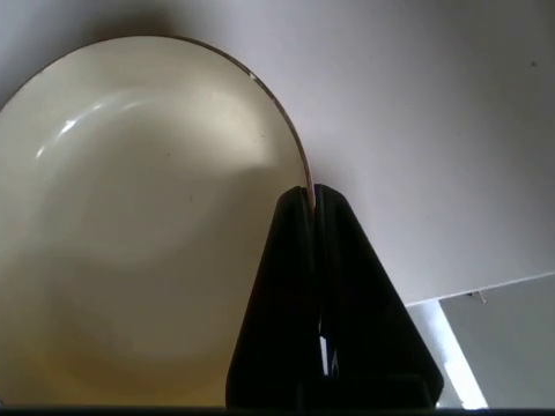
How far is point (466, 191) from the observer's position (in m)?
0.174

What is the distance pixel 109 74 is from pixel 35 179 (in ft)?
0.189

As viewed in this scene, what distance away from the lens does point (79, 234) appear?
0.563 ft

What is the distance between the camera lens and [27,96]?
0.152m

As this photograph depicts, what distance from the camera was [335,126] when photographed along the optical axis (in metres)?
0.182

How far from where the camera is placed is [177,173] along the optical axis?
16.8cm

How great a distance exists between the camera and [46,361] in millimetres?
156

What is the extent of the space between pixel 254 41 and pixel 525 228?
15.7 centimetres

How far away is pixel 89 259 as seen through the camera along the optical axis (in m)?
0.172

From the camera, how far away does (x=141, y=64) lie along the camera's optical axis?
15.0cm

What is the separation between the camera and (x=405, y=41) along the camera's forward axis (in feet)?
0.578

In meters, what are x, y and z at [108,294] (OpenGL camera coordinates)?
(-0.077, -0.039, -0.172)

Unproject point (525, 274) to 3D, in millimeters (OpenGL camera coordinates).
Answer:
(116, -31, -173)

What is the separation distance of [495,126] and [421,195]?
45mm

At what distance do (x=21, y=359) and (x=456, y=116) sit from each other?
0.700 feet

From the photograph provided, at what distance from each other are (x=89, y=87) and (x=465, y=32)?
16.8cm

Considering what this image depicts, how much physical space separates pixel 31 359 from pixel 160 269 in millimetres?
60

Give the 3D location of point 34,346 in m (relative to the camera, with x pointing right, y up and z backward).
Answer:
(-0.101, -0.057, -0.157)
